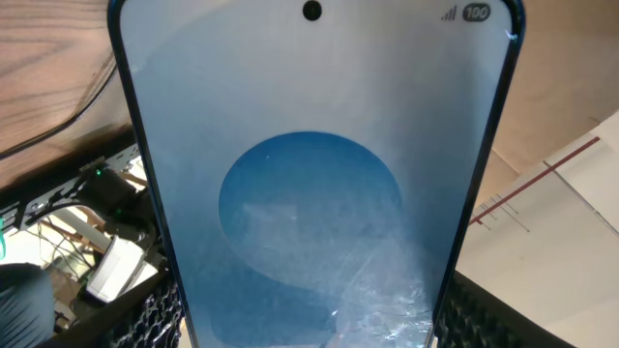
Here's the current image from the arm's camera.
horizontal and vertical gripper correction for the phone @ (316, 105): Right 0.2 centimeters, up 5.7 centimeters.
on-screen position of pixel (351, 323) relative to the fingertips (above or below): Below.
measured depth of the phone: 6.4 centimeters.
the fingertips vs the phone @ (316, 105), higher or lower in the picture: Lower.
